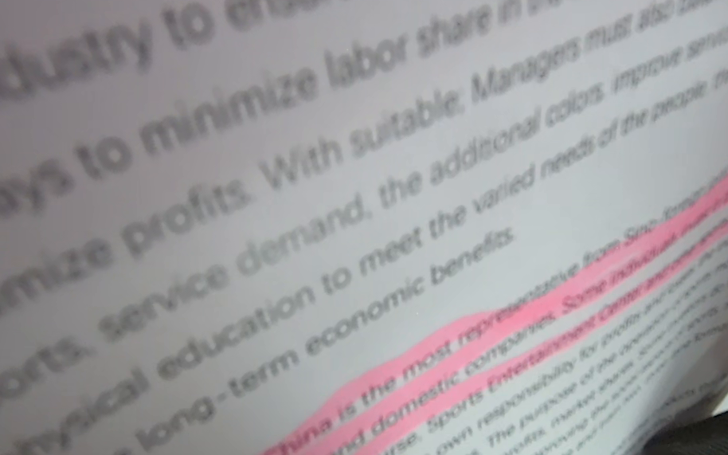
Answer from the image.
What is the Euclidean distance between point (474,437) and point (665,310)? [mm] 50 millimetres.
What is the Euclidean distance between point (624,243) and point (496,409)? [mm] 32 millimetres.
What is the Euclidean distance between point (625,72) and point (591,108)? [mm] 5 millimetres.
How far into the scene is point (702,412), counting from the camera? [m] 0.150 metres.
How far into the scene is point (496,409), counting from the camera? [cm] 8.5 centimetres.
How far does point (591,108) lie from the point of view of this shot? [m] 0.062 metres.
